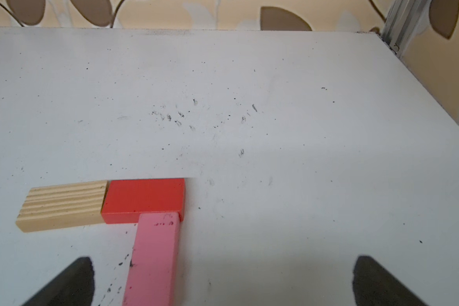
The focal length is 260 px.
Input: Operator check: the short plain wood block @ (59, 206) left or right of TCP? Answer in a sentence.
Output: Relative to the gripper, the short plain wood block @ (59, 206) is on the left.
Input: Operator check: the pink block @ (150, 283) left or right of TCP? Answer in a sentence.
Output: Relative to the gripper, the pink block @ (150, 283) is on the left.
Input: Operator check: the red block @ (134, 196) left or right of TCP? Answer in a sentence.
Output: Relative to the gripper, the red block @ (134, 196) is on the left.
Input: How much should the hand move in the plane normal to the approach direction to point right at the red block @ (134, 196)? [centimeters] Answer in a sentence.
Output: The sideways and vertical offset from the gripper's axis to the red block @ (134, 196) is 7.1 centimeters to the left and 5.8 centimeters down.
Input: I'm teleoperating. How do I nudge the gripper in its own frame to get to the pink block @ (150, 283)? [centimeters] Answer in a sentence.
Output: Measured from the fingertips in the gripper's frame, the pink block @ (150, 283) lies 4.5 centimeters to the left, 7.4 centimeters down and 4.7 centimeters forward.
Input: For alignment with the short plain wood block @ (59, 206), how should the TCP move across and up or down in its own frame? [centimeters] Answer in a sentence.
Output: To line the gripper up with the short plain wood block @ (59, 206) in its own frame, it should move 12.8 centimeters to the left and 5.9 centimeters down.
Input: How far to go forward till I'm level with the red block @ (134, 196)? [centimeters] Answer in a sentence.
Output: The forward offset of the red block @ (134, 196) from the gripper's fingertips along the gripper's axis is 10.6 centimeters.
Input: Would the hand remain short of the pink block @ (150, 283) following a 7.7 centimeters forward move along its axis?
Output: nope
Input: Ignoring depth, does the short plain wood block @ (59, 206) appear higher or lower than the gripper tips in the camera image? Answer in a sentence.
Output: In the camera image, the short plain wood block @ (59, 206) appears higher than the gripper tips.
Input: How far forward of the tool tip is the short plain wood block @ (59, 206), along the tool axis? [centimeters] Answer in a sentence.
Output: Moving straight along its axis, the tool tip reaches the level of the short plain wood block @ (59, 206) after 9.6 centimeters.
